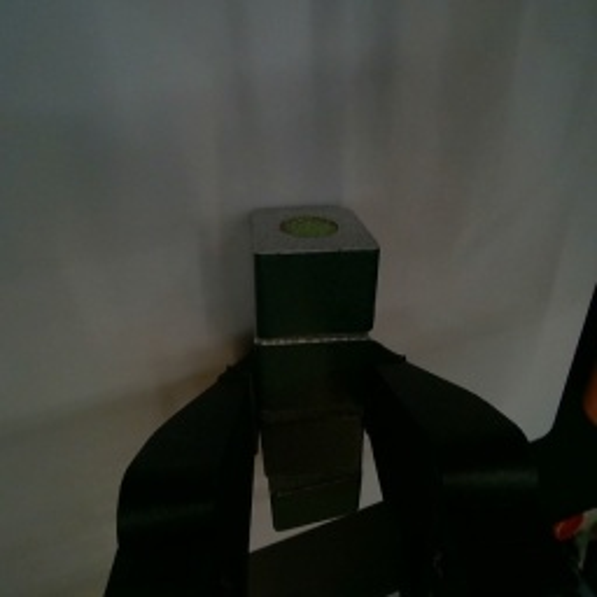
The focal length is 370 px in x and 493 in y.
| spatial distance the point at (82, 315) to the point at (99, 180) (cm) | 3.3 |
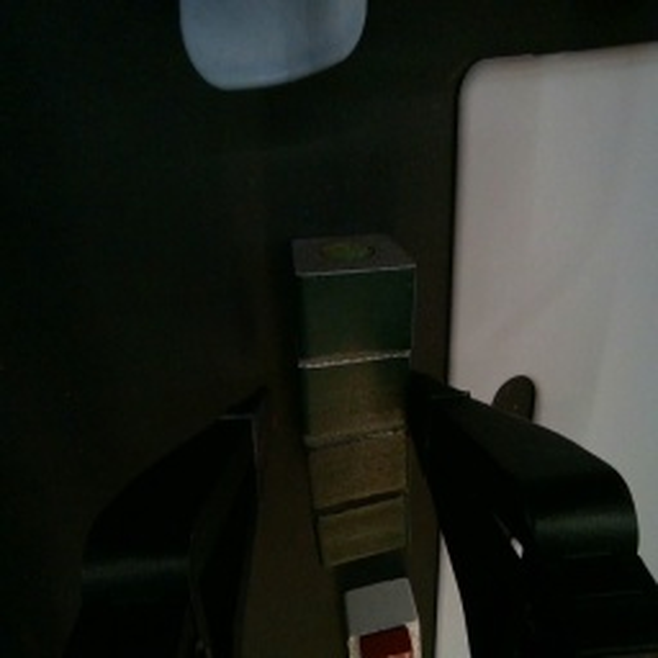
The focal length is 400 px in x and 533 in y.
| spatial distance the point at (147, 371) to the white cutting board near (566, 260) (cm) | 13.2 |
